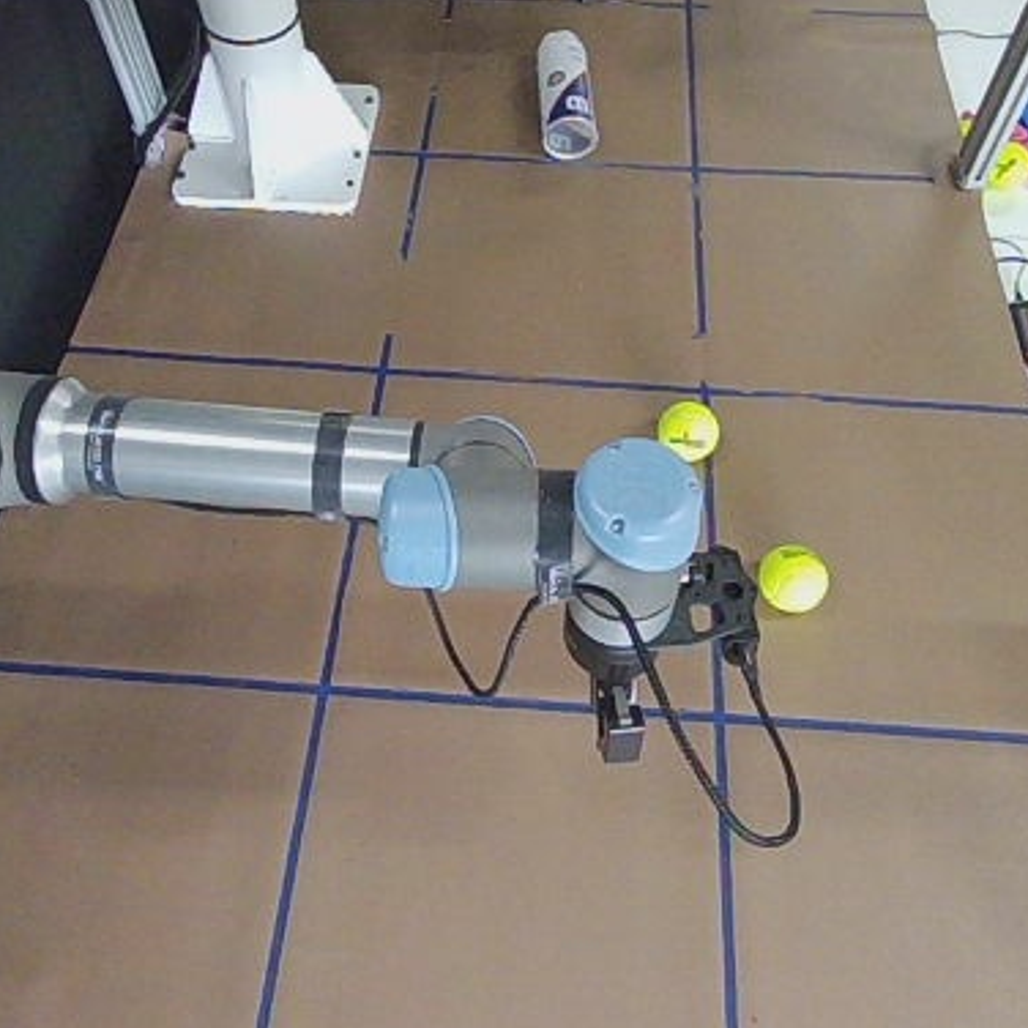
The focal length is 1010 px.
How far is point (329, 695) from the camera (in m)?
1.018
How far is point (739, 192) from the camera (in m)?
1.439
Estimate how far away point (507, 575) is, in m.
0.609
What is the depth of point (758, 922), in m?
0.900
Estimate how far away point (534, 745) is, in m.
0.987
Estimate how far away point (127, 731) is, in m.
0.998
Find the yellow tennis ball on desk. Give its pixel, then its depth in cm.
(1015, 162), 154.6 cm
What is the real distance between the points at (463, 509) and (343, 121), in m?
0.978
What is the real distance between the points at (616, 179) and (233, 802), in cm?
95.5
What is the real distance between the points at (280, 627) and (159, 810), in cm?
20.4
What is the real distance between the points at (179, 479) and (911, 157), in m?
1.187
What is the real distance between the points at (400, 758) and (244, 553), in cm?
28.8
